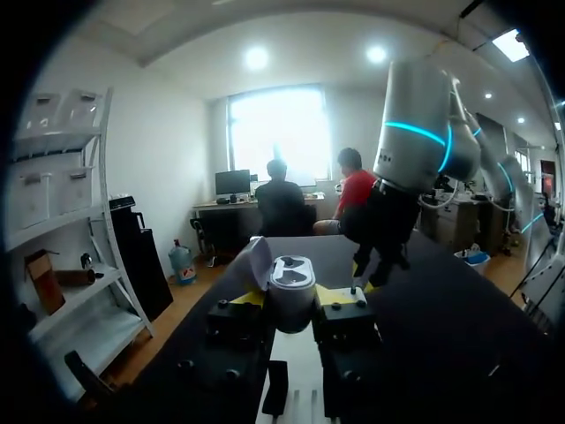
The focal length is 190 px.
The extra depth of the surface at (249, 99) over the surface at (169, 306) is 1.27 metres.
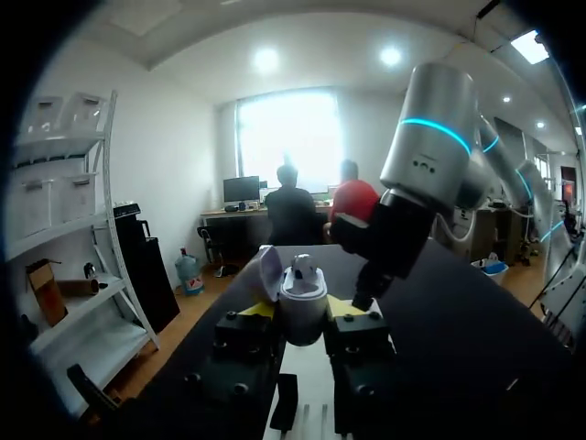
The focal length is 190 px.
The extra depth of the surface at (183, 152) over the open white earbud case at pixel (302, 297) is 1.86 metres.
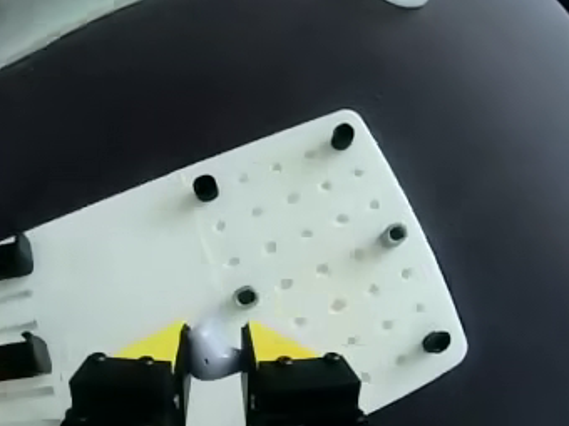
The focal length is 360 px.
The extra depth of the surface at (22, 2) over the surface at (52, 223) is 0.93 metres.
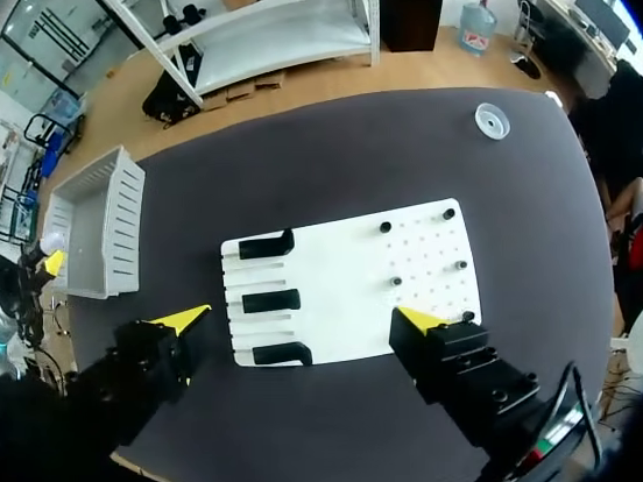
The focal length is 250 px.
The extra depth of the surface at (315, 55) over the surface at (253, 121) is 0.75 metres.
